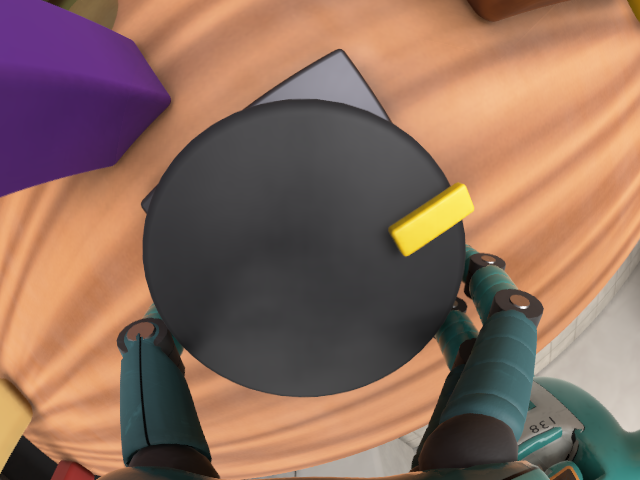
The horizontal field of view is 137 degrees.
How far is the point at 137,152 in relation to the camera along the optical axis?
0.108 metres

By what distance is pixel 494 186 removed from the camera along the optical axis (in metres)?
0.125

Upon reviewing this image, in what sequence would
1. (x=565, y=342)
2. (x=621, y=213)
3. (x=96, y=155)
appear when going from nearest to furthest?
(x=96, y=155) < (x=621, y=213) < (x=565, y=342)

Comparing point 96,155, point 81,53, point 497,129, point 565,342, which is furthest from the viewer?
point 565,342

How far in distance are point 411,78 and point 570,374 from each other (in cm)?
260.4

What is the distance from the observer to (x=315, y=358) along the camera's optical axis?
0.253ft

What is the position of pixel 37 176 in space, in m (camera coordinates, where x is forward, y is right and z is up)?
(0.054, -0.099, 0.022)

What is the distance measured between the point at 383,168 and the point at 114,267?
16.0cm

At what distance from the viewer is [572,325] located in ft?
4.538

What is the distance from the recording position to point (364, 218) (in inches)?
2.45

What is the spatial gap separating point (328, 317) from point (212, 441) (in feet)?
0.806

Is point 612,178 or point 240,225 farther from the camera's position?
point 612,178

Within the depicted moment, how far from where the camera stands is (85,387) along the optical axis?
0.173m

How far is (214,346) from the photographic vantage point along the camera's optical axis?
0.074 m

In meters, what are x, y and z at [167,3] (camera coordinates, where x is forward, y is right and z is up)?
(0.081, -0.077, 0.119)

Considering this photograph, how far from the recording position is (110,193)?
0.114 m

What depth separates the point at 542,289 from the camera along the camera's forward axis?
0.507 ft

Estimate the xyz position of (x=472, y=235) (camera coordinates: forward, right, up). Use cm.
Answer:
(13.4, 8.6, 0.3)

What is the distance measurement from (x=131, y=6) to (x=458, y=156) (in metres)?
0.194

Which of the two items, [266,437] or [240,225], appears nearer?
[240,225]

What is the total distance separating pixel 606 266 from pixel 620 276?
8.911ft

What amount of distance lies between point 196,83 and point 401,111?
96 millimetres

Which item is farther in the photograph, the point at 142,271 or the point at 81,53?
the point at 142,271
